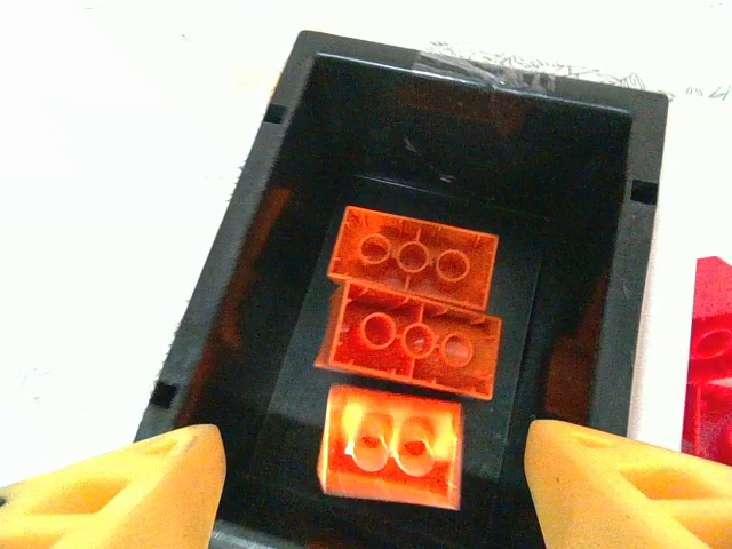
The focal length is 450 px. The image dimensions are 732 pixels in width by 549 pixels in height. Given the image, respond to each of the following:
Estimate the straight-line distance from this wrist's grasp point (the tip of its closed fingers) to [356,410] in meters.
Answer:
0.056

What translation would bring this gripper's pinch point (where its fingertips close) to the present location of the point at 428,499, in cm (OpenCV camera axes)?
(1.7, 3.4, 4.5)

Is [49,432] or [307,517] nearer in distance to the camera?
[307,517]

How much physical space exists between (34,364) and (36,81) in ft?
0.527

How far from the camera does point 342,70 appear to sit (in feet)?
0.480

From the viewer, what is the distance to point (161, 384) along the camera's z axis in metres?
0.117

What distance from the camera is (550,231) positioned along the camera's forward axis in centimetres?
19.1

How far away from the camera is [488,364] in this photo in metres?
0.160

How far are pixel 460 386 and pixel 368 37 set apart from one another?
0.191 metres

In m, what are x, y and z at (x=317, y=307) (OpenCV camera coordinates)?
(-0.023, 0.014, 0.197)

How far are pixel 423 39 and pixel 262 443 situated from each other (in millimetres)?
216

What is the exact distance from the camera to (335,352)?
6.10 inches

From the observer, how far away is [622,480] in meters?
0.066

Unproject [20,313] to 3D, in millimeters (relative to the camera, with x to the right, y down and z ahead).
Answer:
(-166, 19, 210)

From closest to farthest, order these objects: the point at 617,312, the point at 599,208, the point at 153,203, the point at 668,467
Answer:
the point at 668,467, the point at 617,312, the point at 599,208, the point at 153,203

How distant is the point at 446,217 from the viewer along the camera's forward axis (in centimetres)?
20.2

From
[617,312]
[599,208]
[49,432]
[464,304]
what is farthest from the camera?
[49,432]

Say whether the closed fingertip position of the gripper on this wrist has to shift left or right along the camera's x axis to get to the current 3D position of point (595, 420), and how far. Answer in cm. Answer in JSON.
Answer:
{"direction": "right", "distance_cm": 5.4}

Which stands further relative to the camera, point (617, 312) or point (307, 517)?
point (307, 517)

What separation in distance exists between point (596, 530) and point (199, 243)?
0.641 ft

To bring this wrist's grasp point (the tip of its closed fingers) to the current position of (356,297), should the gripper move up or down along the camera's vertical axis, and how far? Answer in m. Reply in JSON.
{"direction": "up", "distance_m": 0.027}

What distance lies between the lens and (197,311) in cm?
12.2

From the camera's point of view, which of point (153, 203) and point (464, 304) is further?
point (153, 203)

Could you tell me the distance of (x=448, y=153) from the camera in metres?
0.173

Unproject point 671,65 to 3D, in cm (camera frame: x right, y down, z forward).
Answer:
(15.3, -10.5, 22.3)

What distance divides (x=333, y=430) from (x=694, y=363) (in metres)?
0.121

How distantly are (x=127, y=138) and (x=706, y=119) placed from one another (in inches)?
11.48
